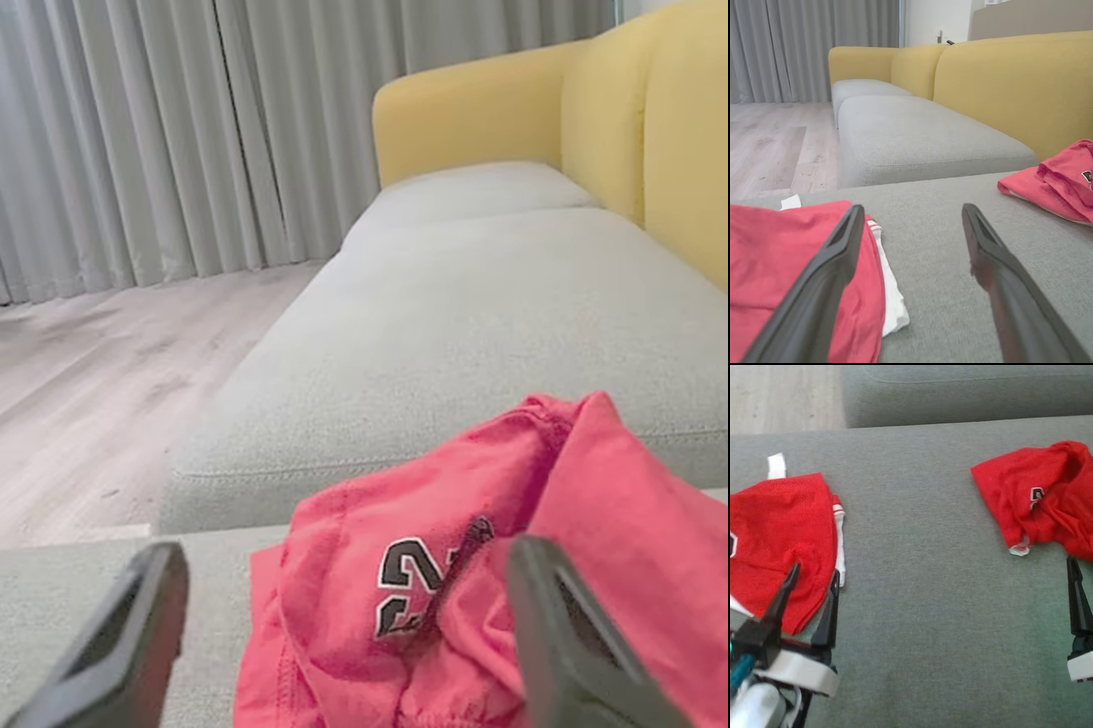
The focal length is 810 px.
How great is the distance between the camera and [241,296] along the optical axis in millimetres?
3159

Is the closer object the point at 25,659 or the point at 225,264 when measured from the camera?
the point at 25,659

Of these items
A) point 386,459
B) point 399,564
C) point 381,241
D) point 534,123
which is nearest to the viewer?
point 399,564

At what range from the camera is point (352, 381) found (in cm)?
71.8

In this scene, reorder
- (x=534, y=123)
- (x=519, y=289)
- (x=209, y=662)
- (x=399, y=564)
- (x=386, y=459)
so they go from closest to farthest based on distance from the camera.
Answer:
(x=399, y=564)
(x=209, y=662)
(x=386, y=459)
(x=519, y=289)
(x=534, y=123)

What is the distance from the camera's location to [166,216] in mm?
3789

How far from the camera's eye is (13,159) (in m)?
3.77

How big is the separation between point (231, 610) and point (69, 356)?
2494 mm

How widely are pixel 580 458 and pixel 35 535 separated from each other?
1324 millimetres

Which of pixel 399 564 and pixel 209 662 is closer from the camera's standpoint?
pixel 399 564

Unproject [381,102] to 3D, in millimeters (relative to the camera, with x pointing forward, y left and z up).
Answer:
(3001, -57, 890)

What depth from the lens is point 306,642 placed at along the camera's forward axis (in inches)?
9.64

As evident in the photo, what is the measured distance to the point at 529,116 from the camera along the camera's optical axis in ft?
8.95

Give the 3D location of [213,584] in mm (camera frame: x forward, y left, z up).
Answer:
(374, 72, -104)

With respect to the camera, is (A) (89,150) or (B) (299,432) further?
(A) (89,150)

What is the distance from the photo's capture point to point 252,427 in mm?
684

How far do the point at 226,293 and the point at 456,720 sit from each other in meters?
3.13

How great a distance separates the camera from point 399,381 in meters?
0.70

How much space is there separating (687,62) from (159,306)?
236.9 centimetres

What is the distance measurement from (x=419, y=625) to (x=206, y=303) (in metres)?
2.97

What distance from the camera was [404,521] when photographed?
26.8 centimetres

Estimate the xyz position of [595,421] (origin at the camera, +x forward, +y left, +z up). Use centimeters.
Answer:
(25.2, -7.1, -1.8)

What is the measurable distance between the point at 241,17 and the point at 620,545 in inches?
144.48
